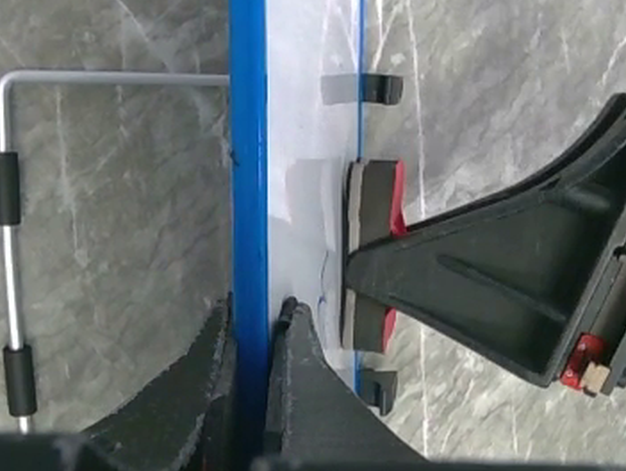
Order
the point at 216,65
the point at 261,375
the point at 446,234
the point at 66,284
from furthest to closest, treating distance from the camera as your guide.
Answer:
the point at 216,65, the point at 66,284, the point at 446,234, the point at 261,375

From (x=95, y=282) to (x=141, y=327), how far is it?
29 millimetres

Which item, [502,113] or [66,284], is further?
[502,113]

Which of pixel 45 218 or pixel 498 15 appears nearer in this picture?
pixel 45 218

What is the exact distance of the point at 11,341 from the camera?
0.262 m

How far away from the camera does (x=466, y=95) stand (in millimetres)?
382

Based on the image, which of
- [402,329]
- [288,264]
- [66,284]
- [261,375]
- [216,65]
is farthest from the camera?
[402,329]

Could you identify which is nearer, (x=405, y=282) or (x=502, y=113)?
(x=405, y=282)

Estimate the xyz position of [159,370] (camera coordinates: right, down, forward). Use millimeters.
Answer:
(-66, 58, 301)

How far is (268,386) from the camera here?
96 millimetres

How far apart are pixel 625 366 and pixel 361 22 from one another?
17.4cm

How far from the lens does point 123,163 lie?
0.279 metres

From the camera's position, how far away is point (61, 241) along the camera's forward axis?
0.882 ft

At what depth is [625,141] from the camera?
21.6 centimetres

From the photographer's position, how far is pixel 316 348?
0.112m

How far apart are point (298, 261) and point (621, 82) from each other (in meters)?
0.385

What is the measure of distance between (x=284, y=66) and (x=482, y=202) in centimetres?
14.3

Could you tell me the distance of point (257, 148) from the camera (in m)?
0.117

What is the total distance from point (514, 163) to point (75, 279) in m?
0.260

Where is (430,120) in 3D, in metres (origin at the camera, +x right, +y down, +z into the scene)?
(0.062, -0.061, 0.370)

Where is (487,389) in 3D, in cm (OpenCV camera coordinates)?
(10.6, 9.4, 42.8)

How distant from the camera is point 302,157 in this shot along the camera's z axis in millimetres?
157

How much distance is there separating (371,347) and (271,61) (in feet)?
0.528
